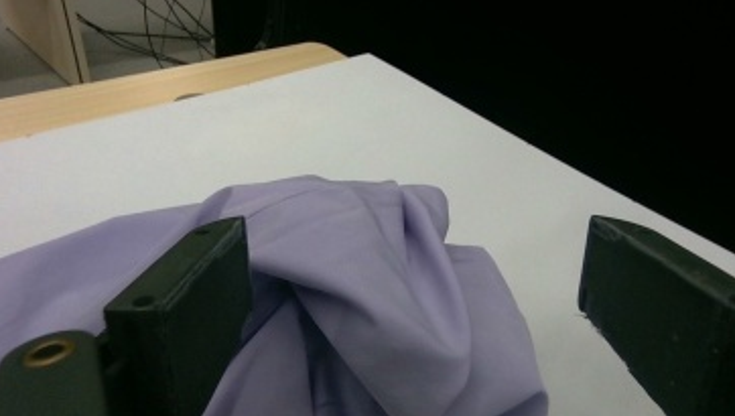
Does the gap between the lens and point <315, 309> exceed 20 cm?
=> no
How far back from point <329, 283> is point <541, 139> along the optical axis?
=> 85.6 cm
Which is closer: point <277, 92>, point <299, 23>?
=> point <277, 92>
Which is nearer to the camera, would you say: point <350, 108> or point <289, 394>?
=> point <289, 394>
